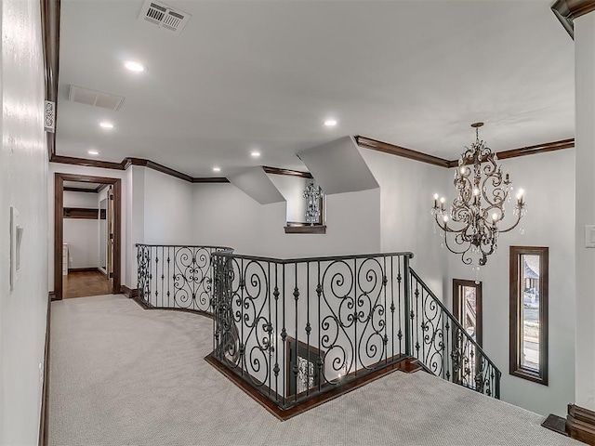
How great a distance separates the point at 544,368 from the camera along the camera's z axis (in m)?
4.78

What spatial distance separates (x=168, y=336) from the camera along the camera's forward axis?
145 inches

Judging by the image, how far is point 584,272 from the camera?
174 centimetres

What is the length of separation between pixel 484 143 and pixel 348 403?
392 cm

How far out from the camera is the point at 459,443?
6.09ft

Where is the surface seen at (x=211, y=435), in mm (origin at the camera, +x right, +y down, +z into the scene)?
(-489, 1208, 1932)

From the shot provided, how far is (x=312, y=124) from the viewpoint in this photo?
382cm

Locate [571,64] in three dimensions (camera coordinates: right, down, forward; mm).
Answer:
(2001, -1159, 2482)

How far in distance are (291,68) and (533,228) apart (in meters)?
4.39

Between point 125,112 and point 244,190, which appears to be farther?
point 244,190

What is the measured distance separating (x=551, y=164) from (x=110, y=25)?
17.9 feet

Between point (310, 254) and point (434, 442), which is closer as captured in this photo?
point (434, 442)

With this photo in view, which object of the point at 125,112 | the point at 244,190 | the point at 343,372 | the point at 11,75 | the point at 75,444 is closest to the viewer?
the point at 11,75

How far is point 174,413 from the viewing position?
7.07 ft

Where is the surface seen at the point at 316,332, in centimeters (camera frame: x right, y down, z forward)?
(30, 173, 537)

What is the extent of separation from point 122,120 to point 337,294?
3616 mm

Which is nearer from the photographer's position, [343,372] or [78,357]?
[78,357]

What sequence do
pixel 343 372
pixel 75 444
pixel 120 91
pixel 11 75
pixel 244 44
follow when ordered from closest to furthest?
1. pixel 11 75
2. pixel 75 444
3. pixel 244 44
4. pixel 120 91
5. pixel 343 372

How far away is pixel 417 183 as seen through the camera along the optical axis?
5266 mm

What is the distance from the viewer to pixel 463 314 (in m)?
5.69

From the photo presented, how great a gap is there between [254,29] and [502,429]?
2.79 m

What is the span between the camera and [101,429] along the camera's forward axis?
1991mm

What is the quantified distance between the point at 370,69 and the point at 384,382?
94.1 inches
